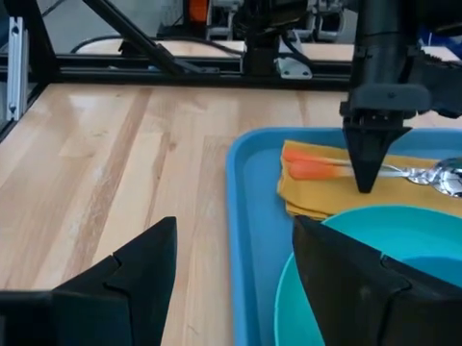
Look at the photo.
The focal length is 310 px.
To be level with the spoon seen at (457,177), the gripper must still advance 22.4 cm.
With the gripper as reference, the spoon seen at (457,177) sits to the right.
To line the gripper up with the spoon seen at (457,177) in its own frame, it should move 27.0 cm right and 6.6 cm down.
